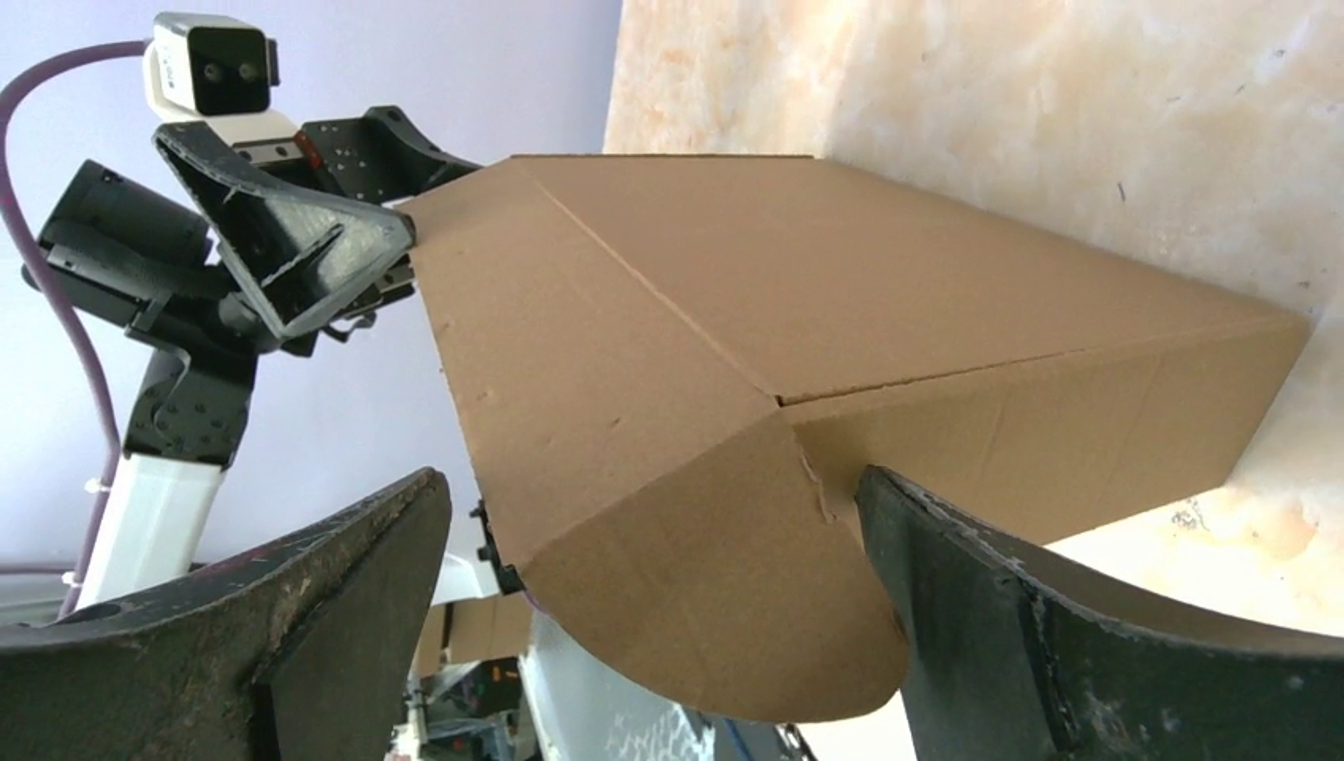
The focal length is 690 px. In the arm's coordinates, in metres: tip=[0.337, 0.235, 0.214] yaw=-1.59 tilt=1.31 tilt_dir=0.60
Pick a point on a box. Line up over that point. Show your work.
Box: at (734, 325)
Spot straight below the gripper: (654, 479)
Error right in the picture ≈ -0.007 m (measured in the arm's xy plane; from this camera angle, the point appears right of the landing spot)
Error up in the picture ≈ 0.035 m
Picture right, in the arm's axes = (cos(yaw), sin(yaw)) = (cos(-1.59), sin(-1.59)) = (-0.019, -1.000)
Picture up, in the arm's axes = (-sin(yaw), cos(yaw)) = (1.000, -0.019)
Move = error right * picture right + error up * picture up = -0.007 * (-0.019, -1.000) + 0.035 * (1.000, -0.019) = (0.035, 0.006) m
New position = tip + move = (0.337, 0.235) + (0.035, 0.006) = (0.372, 0.241) m
Distance to move = sqrt(0.035^2 + 0.006^2) = 0.036 m
Already lined up (within 0.02 m)? 0.036 >= 0.02, so no
